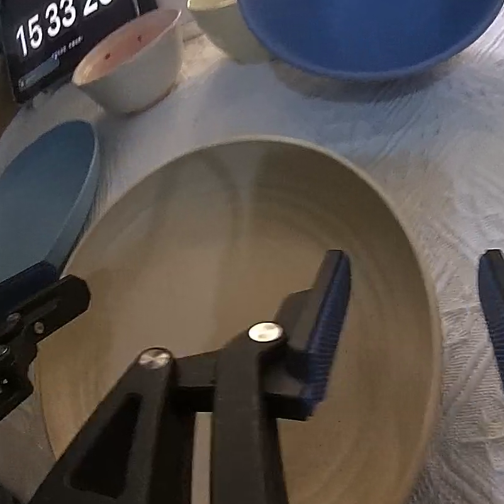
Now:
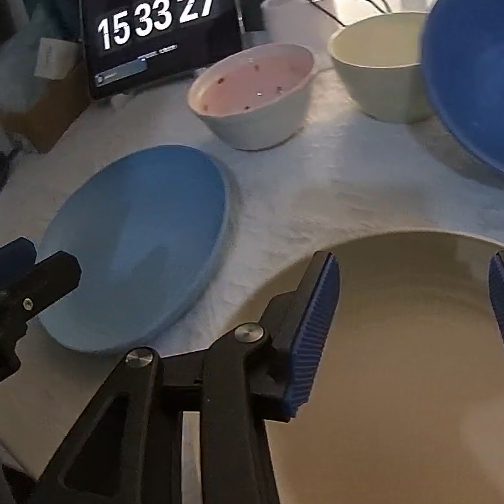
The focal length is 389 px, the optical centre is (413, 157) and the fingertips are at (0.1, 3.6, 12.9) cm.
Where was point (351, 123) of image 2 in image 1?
[219, 70]
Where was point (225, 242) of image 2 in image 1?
[93, 197]
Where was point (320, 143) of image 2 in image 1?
[189, 93]
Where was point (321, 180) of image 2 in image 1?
[184, 126]
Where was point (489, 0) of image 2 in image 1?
out of view
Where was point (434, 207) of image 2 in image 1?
[276, 130]
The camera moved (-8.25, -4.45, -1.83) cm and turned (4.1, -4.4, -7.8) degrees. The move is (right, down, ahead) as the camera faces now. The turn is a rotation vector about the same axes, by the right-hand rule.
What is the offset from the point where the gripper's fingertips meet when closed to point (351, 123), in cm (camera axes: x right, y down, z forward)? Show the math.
In image 1: (219, 70)
Lens distortion: too large to triangulate
Depth by eye ≈ 34.5 cm
Right of the camera = (x - centre x) × depth / focal length = (351 - 413) × 34.5 / 389 = -5.5 cm
Down from the camera = (y - centre y) × depth / focal length = (123 - 157) × 34.5 / 389 = -3.0 cm
Offset = (right, down, depth) - fingertips = (-5.5, -3.0, 34.5) - (0.1, 3.6, 12.9) = (-5.6, -6.6, 21.6) cm
Between the fingers? no
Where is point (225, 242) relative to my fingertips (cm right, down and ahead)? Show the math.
In image 1: (93, 197)
Lens distortion: too large to triangulate
Depth by eye ≈ 24.9 cm
Right of the camera ≈ -13.4 cm
Down from the camera ≈ 6.0 cm
Offset = (right, down, depth) - fingertips = (-13.4, 6.0, 24.9) - (0.1, 3.6, 12.9) = (-13.5, 2.4, 12.0) cm
Between the fingers? no
